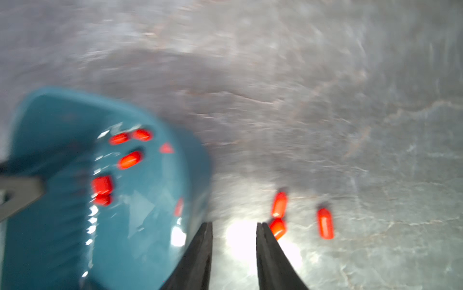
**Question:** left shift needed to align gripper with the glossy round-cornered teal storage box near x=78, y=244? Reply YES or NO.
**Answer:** YES

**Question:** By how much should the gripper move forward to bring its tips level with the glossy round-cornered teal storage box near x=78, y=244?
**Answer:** 5.4 cm

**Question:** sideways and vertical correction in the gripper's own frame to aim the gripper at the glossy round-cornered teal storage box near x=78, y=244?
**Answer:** 17.8 cm to the left; 9.4 cm down

